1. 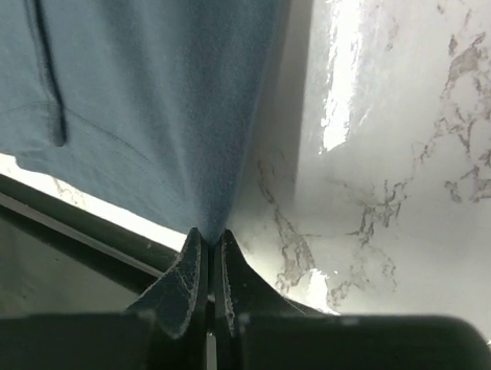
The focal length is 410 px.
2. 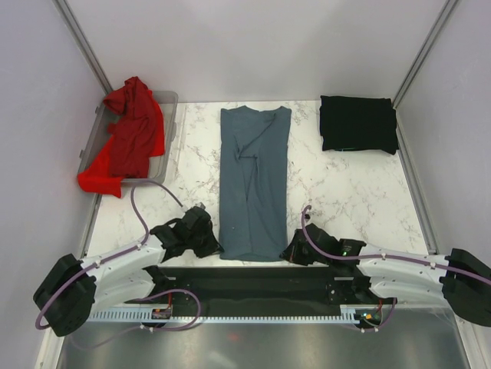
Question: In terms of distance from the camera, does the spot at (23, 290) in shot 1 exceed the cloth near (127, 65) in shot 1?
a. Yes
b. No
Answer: a. Yes

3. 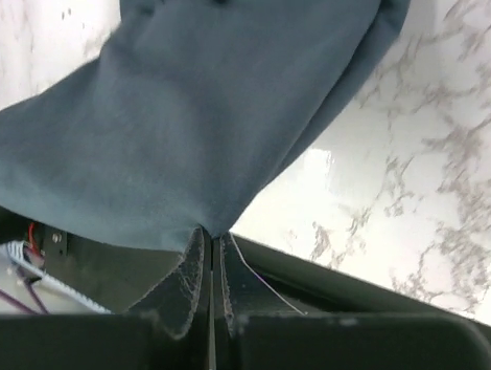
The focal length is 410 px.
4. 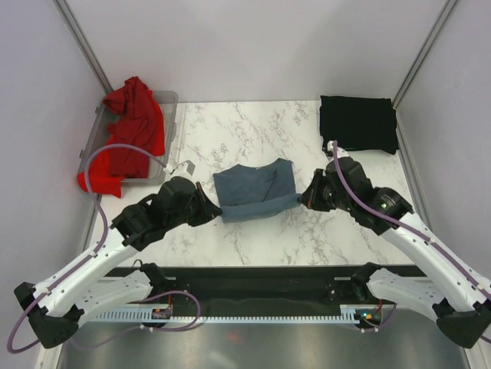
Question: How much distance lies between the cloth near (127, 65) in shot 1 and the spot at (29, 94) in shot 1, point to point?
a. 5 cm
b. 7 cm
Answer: b. 7 cm

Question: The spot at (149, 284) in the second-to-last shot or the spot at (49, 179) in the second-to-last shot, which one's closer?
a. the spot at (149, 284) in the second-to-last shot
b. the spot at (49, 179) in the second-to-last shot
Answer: b. the spot at (49, 179) in the second-to-last shot

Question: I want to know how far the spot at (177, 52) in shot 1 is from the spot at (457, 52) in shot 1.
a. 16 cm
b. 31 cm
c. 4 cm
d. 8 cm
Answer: d. 8 cm

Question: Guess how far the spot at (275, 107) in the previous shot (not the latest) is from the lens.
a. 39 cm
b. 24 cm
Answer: b. 24 cm

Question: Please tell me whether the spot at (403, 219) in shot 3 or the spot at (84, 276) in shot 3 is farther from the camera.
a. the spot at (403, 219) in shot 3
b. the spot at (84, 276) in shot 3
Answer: b. the spot at (84, 276) in shot 3

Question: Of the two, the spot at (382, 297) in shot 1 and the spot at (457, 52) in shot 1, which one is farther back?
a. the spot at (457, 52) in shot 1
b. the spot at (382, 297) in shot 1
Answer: b. the spot at (382, 297) in shot 1

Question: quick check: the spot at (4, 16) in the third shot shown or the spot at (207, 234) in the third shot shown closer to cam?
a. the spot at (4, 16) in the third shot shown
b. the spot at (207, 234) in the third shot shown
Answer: b. the spot at (207, 234) in the third shot shown

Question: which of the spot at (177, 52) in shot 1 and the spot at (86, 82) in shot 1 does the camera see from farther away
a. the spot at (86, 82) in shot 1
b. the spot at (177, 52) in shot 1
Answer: a. the spot at (86, 82) in shot 1

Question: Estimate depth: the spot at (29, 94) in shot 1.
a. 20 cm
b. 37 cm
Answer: a. 20 cm

